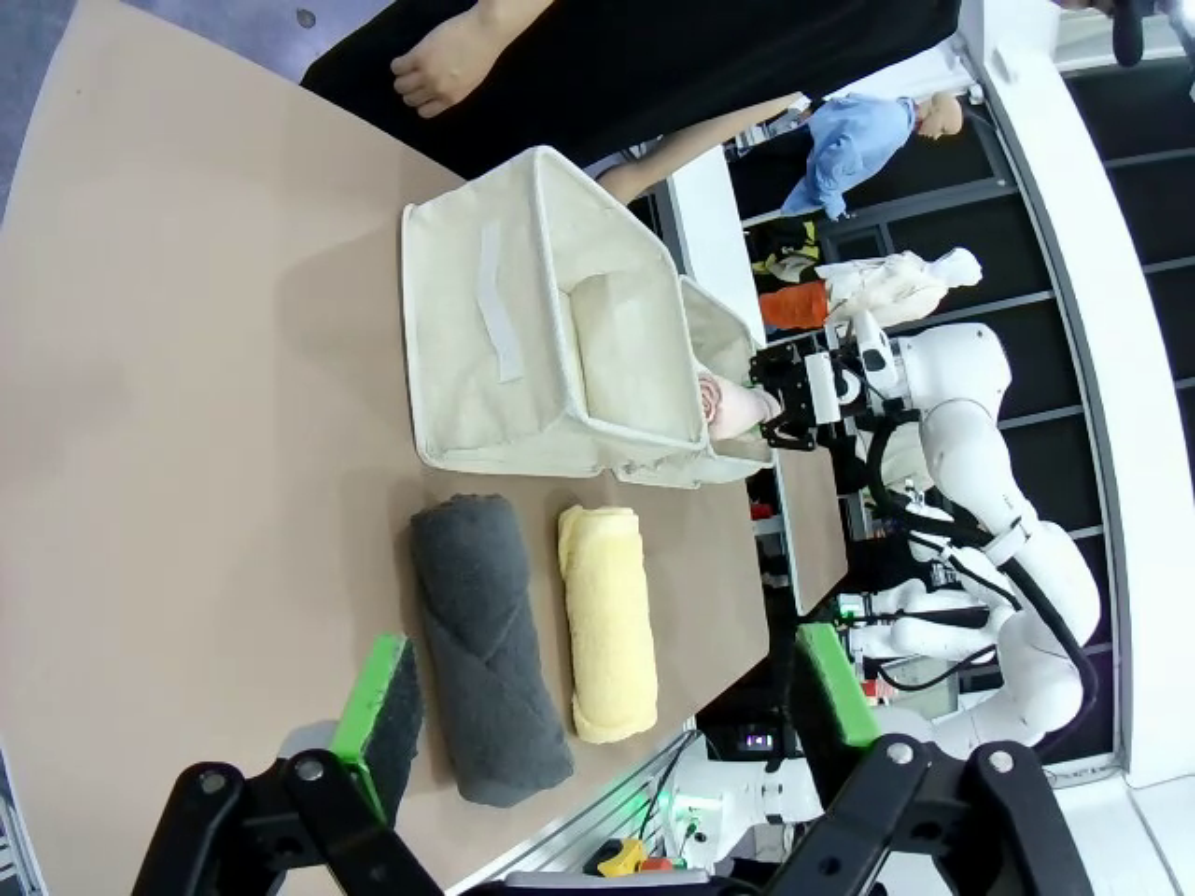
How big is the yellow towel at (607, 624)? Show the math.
Real size ≈ 20.7 cm
Endpoints: (597, 510), (619, 740)
Size in pixels = √((619 - 597)² + (740 - 510)²) = 231 px
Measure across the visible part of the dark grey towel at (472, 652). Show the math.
Real size ≈ 7.3 cm
Endpoints: (433, 662), (537, 638)
Size in pixels = √((537 - 433)² + (662 - 638)²) = 107 px
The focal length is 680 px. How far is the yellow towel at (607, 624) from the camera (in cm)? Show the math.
Distance = focal length · real size / size in pixels = 680 · 20.7 / 231 = 60.9 cm
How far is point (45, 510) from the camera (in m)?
0.237
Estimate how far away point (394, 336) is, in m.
0.483
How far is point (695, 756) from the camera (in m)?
1.107
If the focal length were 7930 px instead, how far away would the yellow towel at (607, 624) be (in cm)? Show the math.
Distance = focal length · real size / size in pixels = 7930 · 20.7 / 231 = 710.6 cm
